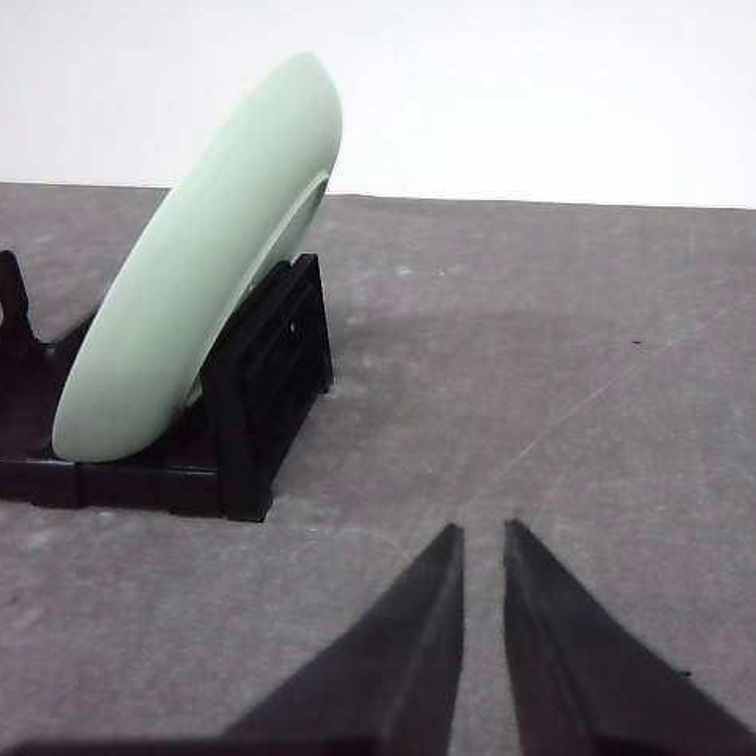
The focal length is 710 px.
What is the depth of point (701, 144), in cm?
67.3
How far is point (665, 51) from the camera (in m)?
0.637
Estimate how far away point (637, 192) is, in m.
0.700
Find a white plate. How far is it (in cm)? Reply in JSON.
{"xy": [240, 211], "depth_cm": 23.7}
